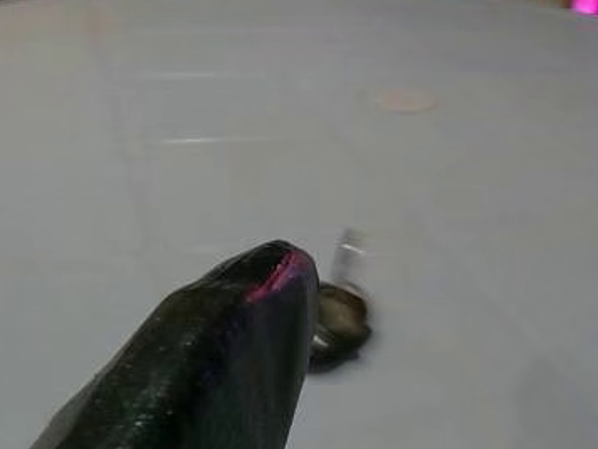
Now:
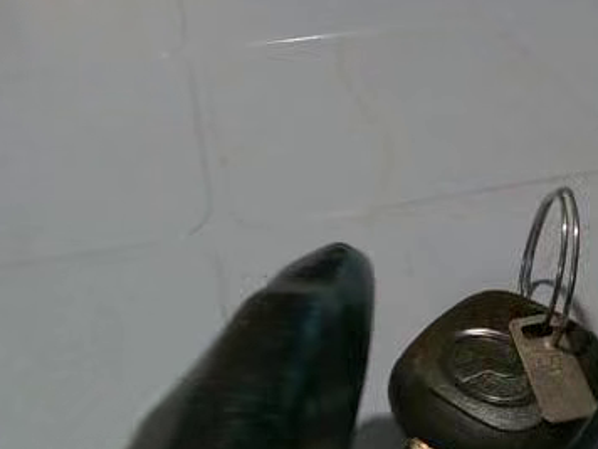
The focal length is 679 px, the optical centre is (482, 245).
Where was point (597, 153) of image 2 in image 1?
[402, 220]
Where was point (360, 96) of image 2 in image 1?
[255, 180]
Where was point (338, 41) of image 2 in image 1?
[238, 142]
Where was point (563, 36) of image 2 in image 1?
[392, 148]
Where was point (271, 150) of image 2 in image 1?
[197, 210]
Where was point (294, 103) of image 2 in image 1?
[210, 182]
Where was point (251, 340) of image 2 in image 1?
on the gripper
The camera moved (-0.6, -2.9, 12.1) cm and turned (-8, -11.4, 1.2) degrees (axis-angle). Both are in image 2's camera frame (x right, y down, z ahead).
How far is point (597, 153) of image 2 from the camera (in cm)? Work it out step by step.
In image 1: (402, 220)
Lens distortion: small
Corrected for the turn = (402, 220) rotated by (8, 11.4, -1.2) degrees = (536, 124)
Parallax in x = 536 - 597 = -61 px
Pixels from centre = 536 - 482 = 54 px
Depth = (focal length * move right - pixels from centre * move ahead) / parallax = (679 * (-0.6) - 54 * 12.1) / (-61) = (-407.4 - 653.4) / (-61) = -1060.8 / (-61) = 17.4 cm
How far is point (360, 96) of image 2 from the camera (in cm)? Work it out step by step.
In image 1: (255, 180)
Lens distortion: small
Corrected for the turn = (255, 180) rotated by (8, 11.4, -1.2) degrees = (392, 91)
Parallax in x = 392 - 360 = 32 px
Pixels from centre = 392 - 482 = -90 px
Depth = (focal length * move right - pixels from centre * move ahead) / parallax = (679 * (-0.6) - (-90) * 12.1) / 32 = (-407.4 - (-1089)) / 32 = 681.6 / 32 = 21.3 cm
